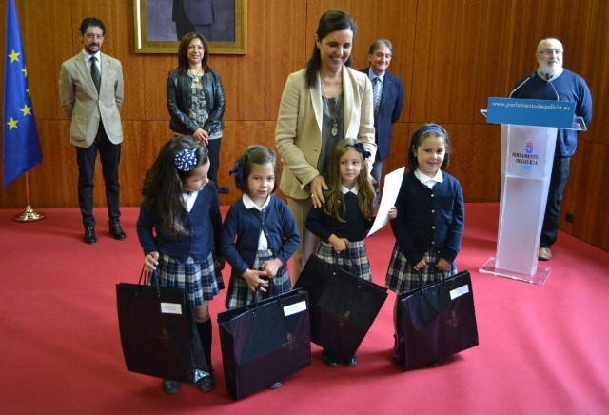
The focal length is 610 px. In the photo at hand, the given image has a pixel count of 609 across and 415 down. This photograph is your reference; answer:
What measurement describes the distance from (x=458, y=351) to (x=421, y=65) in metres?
3.75

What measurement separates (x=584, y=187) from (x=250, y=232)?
12.0ft

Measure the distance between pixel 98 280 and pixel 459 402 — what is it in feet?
8.11

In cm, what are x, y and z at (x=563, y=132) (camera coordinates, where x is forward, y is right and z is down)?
(450, 191, -55)

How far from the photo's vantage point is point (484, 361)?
3.03 m

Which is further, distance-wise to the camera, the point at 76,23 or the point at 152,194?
the point at 76,23

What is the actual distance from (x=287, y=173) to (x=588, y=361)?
1.77 m

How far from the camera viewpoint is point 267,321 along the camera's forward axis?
101 inches

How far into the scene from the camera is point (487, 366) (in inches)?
117

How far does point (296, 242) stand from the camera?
278 centimetres

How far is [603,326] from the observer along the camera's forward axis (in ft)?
11.4

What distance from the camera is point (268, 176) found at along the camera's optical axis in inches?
104

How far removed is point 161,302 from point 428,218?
1292 millimetres

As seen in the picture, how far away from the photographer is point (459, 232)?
2.93m

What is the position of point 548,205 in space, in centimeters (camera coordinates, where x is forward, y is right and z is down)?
(466, 186, -2)

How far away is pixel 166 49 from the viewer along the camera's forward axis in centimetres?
560

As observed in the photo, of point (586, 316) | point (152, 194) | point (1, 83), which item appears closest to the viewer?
point (152, 194)

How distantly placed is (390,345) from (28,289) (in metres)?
2.29

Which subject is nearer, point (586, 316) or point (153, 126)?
point (586, 316)

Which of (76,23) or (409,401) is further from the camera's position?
(76,23)

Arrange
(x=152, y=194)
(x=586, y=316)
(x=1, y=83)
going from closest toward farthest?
1. (x=152, y=194)
2. (x=586, y=316)
3. (x=1, y=83)

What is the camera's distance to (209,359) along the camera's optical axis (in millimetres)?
2828

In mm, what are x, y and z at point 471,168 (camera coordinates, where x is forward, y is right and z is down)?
(6355, 1736, -401)
